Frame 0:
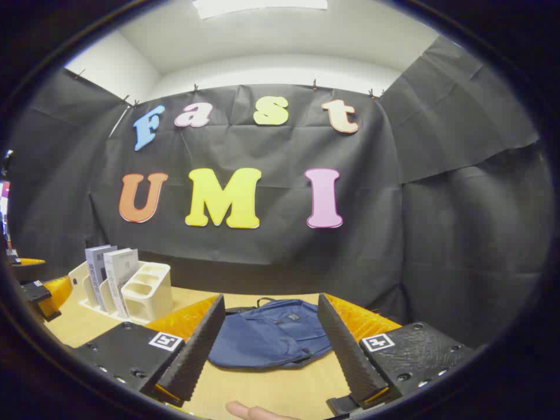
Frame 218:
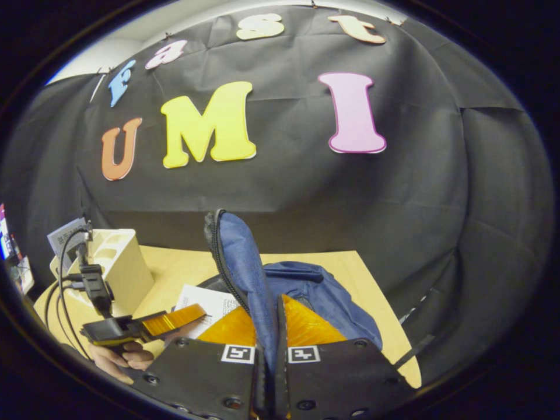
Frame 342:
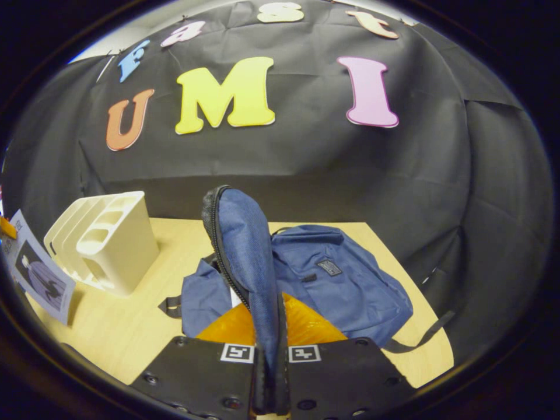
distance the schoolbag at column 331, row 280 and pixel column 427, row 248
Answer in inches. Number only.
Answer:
21.2
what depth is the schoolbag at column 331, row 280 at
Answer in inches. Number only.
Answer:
12.2
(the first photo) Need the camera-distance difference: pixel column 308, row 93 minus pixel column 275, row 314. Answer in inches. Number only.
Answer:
18.5
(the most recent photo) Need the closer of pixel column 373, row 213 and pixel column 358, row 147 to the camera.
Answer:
pixel column 358, row 147
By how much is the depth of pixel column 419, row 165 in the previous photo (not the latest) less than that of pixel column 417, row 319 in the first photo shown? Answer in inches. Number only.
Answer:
4.5
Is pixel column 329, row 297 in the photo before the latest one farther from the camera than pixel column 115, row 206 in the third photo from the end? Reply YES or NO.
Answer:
NO.
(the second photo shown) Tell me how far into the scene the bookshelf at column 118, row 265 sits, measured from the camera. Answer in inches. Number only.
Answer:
11.7
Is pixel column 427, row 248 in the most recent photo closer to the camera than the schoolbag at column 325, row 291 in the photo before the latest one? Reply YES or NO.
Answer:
NO.
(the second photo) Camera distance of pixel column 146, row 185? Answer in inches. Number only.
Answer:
24.0
